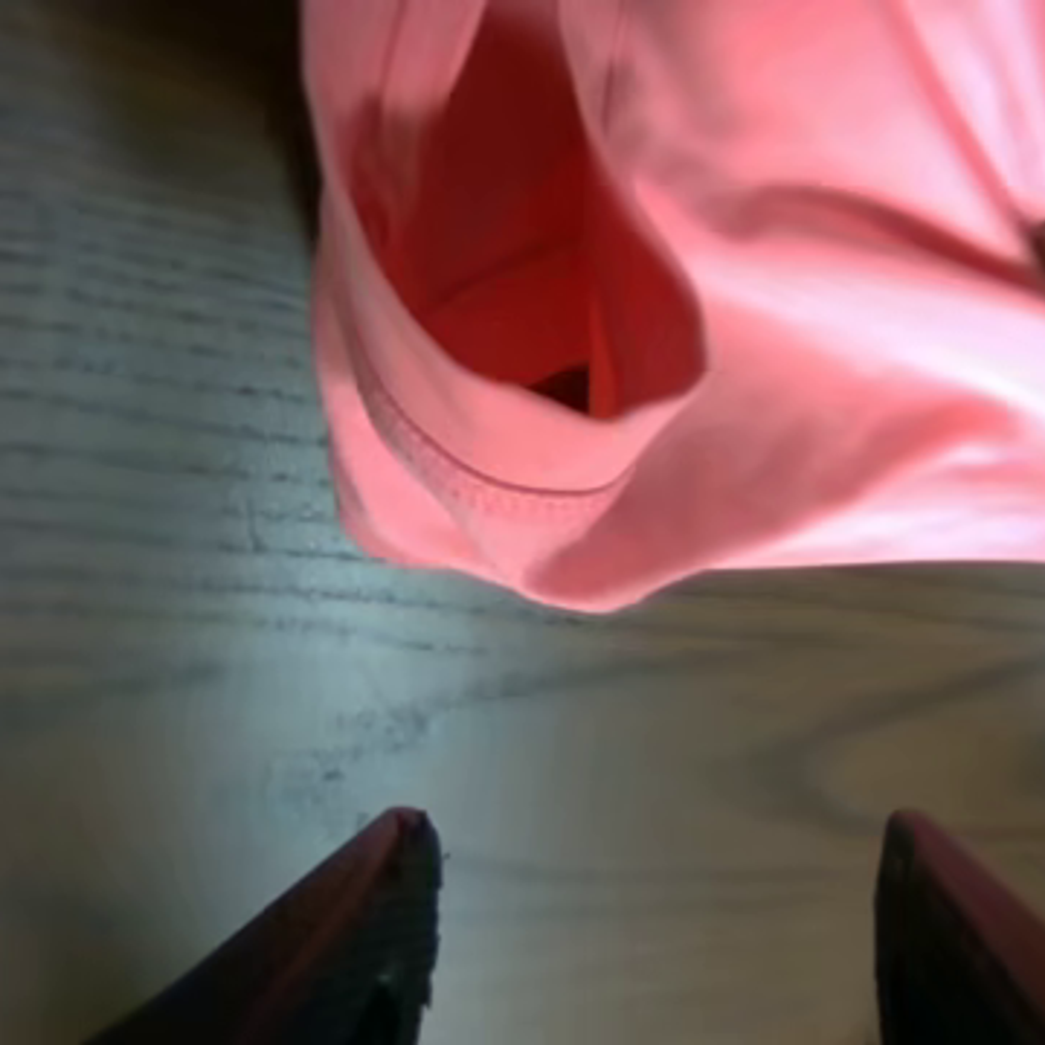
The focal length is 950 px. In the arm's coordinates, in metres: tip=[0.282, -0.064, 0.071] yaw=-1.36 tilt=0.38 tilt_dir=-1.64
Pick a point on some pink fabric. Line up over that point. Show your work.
Pink fabric: pixel (825, 280)
Spot straight below the gripper: (465, 476)
Gap right in the image: about 0.061 m
Gap up in the image: about 0.031 m
Image right, in the arm's axes = (cos(yaw), sin(yaw)) = (cos(-1.36), sin(-1.36)) = (0.209, -0.978)
Image up, in the arm's axes = (-sin(yaw), cos(yaw)) = (0.978, 0.209)
Move = gap right * image right + gap up * image up = 0.061 * (0.209, -0.978) + 0.031 * (0.978, 0.209) = (0.043, -0.053) m
Goal = tip + move = (0.282, -0.064) + (0.043, -0.053) = (0.325, -0.117) m
Length of the move = sqrt(0.043^2 + (-0.053)^2) = 0.068 m
Lined up to begin with (within 0.02 m)? 0.068 >= 0.02, so no
